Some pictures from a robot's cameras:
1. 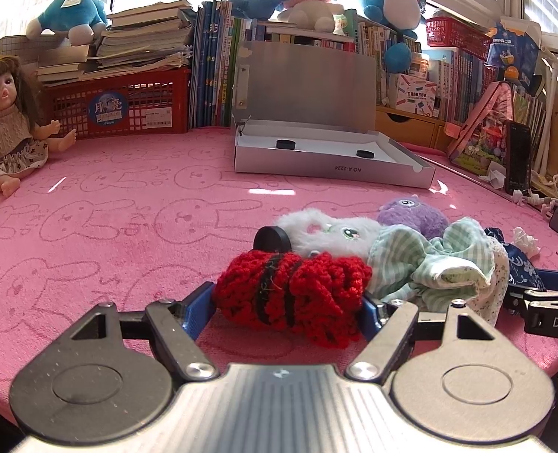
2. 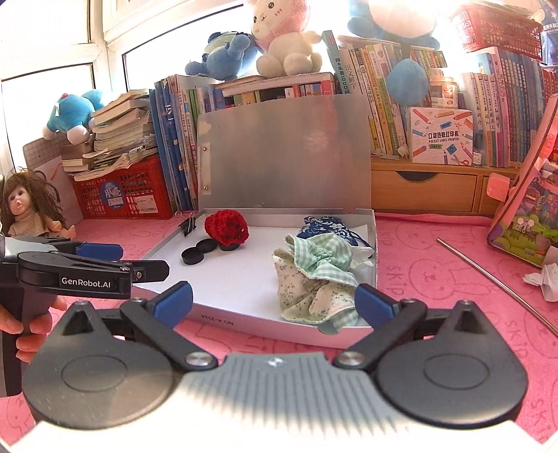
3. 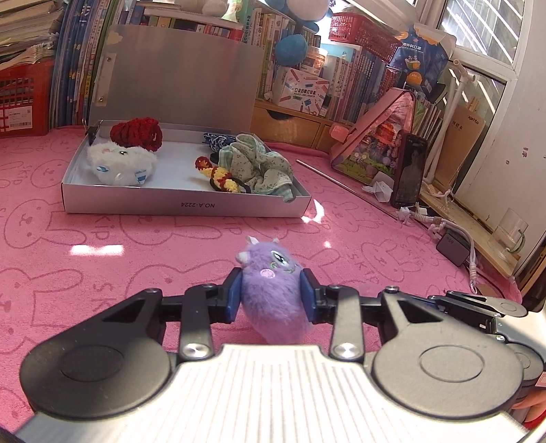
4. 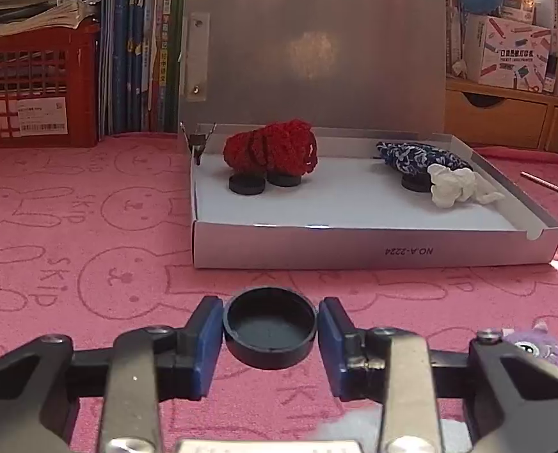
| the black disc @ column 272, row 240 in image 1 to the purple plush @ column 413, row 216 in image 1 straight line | 13.2 centimeters. |
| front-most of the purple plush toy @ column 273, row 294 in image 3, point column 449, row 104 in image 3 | The purple plush toy @ column 273, row 294 in image 3. |
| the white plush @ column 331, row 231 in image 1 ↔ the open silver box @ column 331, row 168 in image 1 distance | 20.2 centimeters. |
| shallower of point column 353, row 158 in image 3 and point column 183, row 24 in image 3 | Point column 183, row 24 in image 3. |
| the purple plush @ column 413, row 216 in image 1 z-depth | 22.5 centimeters. |
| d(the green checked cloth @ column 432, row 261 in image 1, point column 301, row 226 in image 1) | 8.8 centimeters. |
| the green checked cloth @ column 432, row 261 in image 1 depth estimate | 13.9 centimeters. |
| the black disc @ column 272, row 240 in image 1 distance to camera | 18.1 centimeters. |
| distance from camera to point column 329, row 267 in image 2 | 22.9 centimeters. |
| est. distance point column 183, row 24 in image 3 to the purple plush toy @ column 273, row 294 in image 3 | 51.3 centimeters. |
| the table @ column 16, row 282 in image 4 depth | 28.1 centimeters. |
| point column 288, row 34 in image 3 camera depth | 48.9 centimeters. |
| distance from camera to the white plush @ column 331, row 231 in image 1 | 17.8 centimeters. |
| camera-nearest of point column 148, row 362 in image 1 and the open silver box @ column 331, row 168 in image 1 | Point column 148, row 362 in image 1. |
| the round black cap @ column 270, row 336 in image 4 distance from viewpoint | 15.9 centimeters. |
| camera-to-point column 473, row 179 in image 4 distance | 43.9 centimeters. |
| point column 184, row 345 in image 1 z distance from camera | 6.9 centimeters. |
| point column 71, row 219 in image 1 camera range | 22.6 centimeters. |
